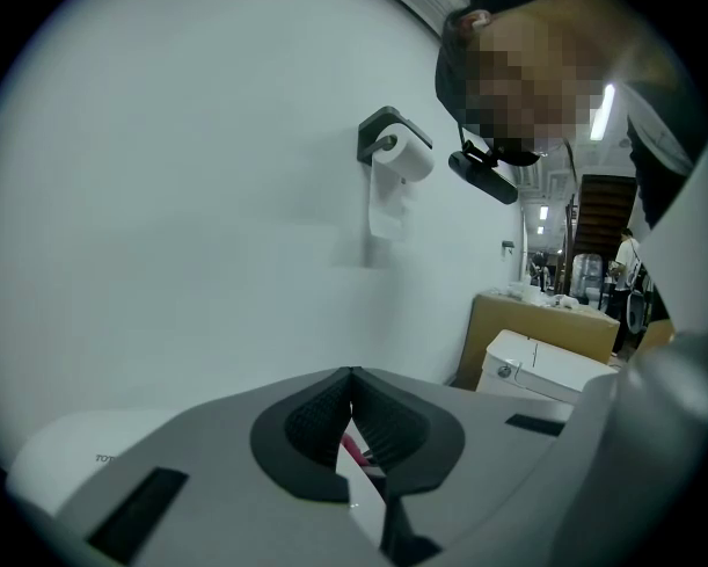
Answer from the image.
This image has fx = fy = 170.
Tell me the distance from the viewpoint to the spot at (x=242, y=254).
roughly 244 mm

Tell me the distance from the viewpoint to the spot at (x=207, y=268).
roughly 215 mm

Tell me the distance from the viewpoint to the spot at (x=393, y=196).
roughly 378 mm

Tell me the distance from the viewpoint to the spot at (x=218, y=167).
roughly 196 mm

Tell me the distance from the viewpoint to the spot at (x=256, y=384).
roughly 278 mm

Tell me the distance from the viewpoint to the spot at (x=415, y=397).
roughly 71 mm

